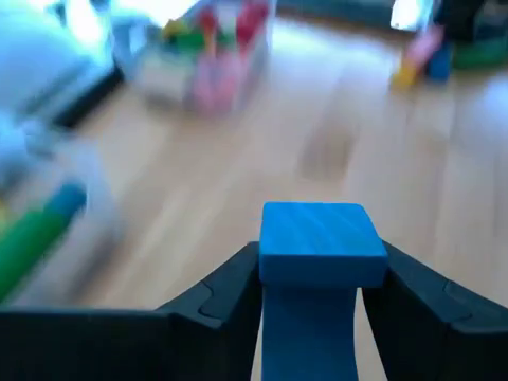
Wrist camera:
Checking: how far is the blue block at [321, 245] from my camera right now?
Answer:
83 millimetres
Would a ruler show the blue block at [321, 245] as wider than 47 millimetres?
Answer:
no
